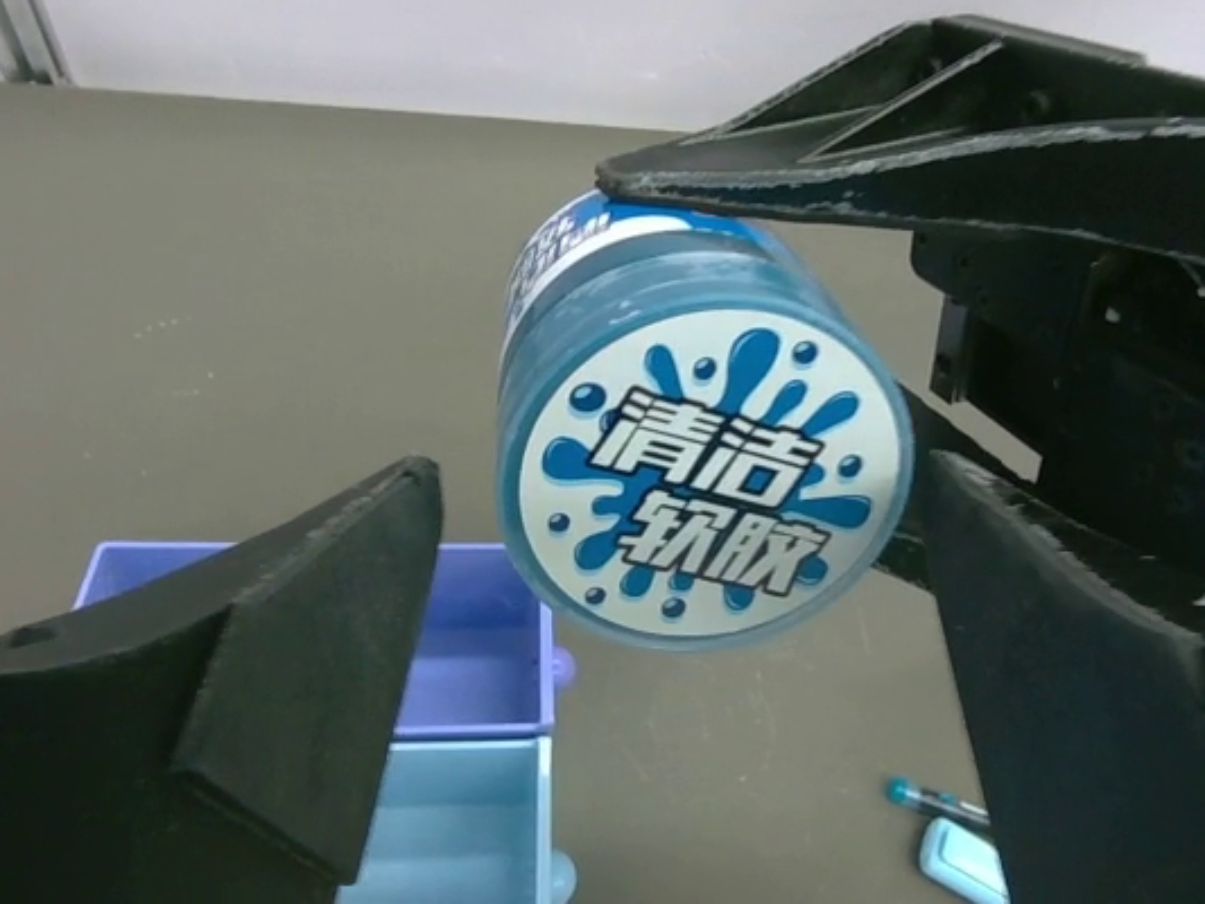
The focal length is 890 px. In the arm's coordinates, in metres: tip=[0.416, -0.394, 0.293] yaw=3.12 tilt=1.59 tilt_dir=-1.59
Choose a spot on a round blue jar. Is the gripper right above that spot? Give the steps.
Round blue jar: at (706, 439)
Spot straight below the gripper: (674, 476)
Gap right in the image ~ 0.003 m
Gap up in the image ~ -0.006 m (measured in the arm's xy plane; from this camera angle, the point appears above the landing spot)
Image right, in the arm's axes = (cos(yaw), sin(yaw)) = (cos(3.12), sin(3.12)) = (-1.000, 0.022)
Image up, in the arm's axes = (-sin(yaw), cos(yaw)) = (-0.022, -1.000)
Move = gap right * image right + gap up * image up = 0.003 * (-1.000, 0.022) + (-0.006) * (-0.022, -1.000) = (-0.003, 0.006) m
Goal = tip + move = (0.416, -0.394) + (-0.003, 0.006) = (0.413, -0.388) m
Length of the move = sqrt((-0.003)**2 + 0.006**2) = 0.007 m
Lined up (within 0.02 m)? 0.007 < 0.02, so yes
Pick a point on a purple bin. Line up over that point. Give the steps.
Purple bin: at (489, 667)
Spot straight below the gripper: (674, 476)
Gap right in the image ~ -0.052 m
Gap up in the image ~ 0.069 m (measured in the arm's xy plane; from this camera angle, the point appears below the landing spot)
Image right, in the arm's axes = (cos(yaw), sin(yaw)) = (cos(3.12), sin(3.12)) = (-1.000, 0.022)
Image up, in the arm's axes = (-sin(yaw), cos(yaw)) = (-0.022, -1.000)
Move = gap right * image right + gap up * image up = -0.052 * (-1.000, 0.022) + 0.069 * (-0.022, -1.000) = (0.050, -0.070) m
Goal = tip + move = (0.416, -0.394) + (0.050, -0.070) = (0.466, -0.464) m
Length of the move = sqrt(0.050**2 + (-0.070)**2) = 0.086 m
Already lined up (within 0.02 m)? 0.086 >= 0.02, so no
